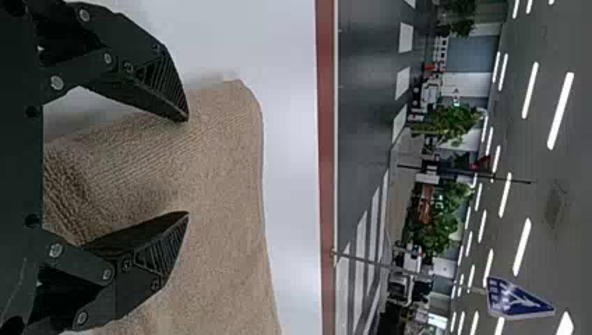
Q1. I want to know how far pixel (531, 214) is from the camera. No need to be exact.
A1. 5.7m

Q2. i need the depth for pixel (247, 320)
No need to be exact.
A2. 0.4m

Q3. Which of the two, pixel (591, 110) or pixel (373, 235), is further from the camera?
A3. Pixel (373, 235)

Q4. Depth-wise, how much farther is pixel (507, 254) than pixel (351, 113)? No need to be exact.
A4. 3.1m

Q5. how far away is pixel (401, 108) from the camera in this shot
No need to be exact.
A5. 7.2m

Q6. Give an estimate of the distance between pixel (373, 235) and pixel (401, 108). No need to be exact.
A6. 3.2m

